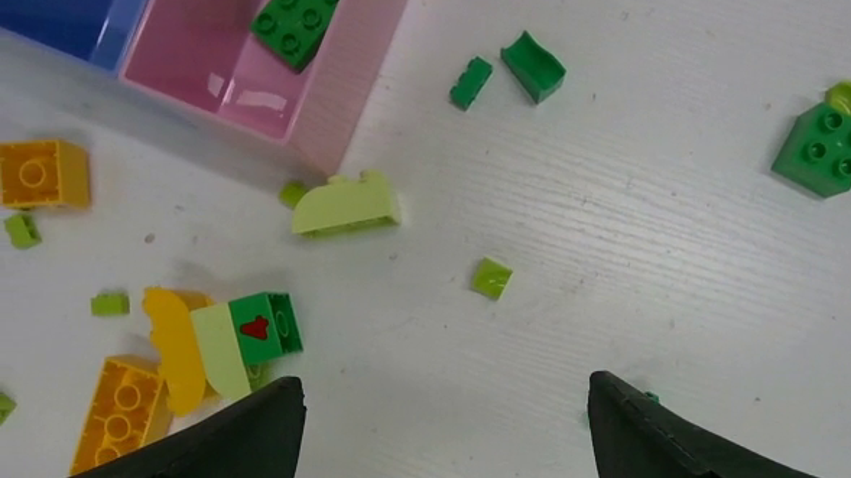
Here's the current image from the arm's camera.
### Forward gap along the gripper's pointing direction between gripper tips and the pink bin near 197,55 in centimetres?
17.6 cm.

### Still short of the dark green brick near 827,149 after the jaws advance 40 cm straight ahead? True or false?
False.

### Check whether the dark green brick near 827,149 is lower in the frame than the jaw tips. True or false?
False.

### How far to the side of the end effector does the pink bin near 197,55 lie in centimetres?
Left 11.7 cm.

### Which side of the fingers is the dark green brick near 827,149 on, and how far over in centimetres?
Right 17.4 cm.

